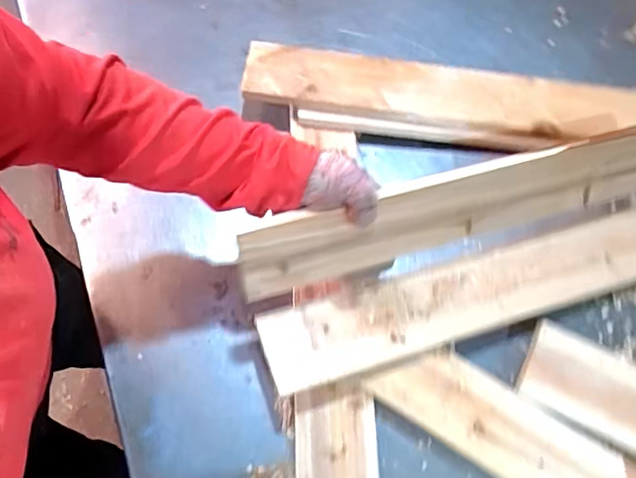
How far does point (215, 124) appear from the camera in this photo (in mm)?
412

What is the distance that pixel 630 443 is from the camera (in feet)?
1.639

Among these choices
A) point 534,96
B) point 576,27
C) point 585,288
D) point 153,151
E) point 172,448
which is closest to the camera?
point 153,151

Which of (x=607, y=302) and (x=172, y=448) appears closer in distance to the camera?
(x=172, y=448)

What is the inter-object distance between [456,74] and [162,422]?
52.9 cm

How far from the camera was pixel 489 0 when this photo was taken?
766mm

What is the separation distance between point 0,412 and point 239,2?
2.176ft

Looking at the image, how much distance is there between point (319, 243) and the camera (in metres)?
0.455

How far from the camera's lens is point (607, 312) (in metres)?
0.580

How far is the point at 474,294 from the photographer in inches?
21.22

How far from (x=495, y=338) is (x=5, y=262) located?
479 millimetres

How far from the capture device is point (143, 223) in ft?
1.930

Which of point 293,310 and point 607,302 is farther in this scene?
point 607,302

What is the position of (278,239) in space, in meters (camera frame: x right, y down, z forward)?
(-0.036, 0.001, 0.438)

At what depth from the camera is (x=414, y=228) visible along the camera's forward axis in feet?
1.603

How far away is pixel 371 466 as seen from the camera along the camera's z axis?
0.486 m

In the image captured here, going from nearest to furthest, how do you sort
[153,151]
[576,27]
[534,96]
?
[153,151]
[534,96]
[576,27]

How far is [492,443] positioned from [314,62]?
0.469 metres

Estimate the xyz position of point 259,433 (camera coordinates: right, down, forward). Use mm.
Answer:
(-60, 196, 500)

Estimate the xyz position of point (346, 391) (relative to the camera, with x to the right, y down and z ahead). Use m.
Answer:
(0.028, 0.153, 0.504)

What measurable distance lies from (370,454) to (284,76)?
440 mm

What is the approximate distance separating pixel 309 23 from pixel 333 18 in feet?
0.120

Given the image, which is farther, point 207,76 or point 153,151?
point 207,76
